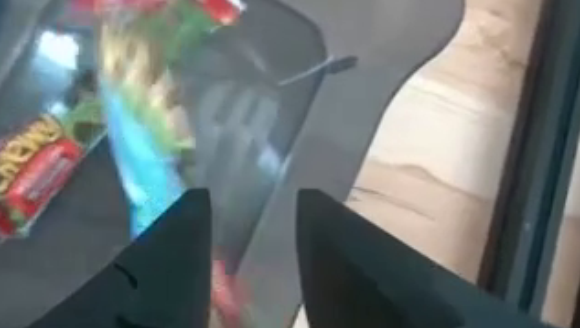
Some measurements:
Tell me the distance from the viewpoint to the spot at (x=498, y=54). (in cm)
approx. 30.7cm
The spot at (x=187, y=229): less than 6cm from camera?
nope
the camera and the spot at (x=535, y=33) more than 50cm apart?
nope
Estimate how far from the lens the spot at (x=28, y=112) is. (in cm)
approx. 22.4cm
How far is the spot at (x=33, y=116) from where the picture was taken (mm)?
approx. 224mm
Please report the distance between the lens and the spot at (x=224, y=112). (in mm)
approx. 254mm
